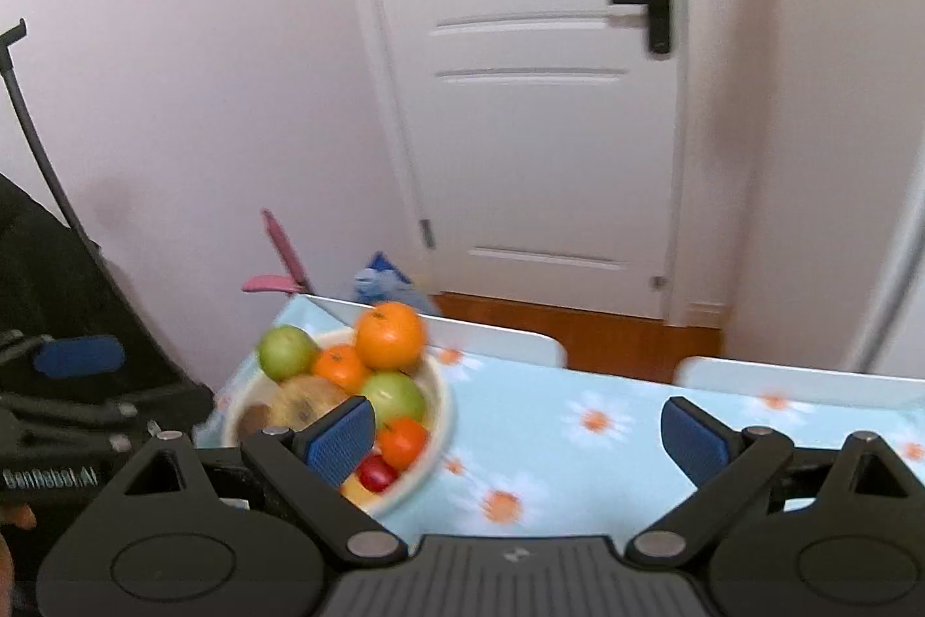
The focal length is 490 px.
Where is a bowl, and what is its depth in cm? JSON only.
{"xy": [258, 391], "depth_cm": 39.4}
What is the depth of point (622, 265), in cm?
140.1
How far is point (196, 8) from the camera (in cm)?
64.5
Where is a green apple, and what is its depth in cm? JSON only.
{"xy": [287, 352], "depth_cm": 37.2}
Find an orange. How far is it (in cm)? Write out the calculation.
Position in the image: (389, 334)
Endpoints: (356, 336), (425, 336)
Apparent span = 425 - 356 = 69 px
Real span ≈ 5.6 cm
Distance = focal length * real span / apparent span = 490 * 5.6 / 69 = 39.8 cm
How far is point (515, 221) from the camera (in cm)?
141.7
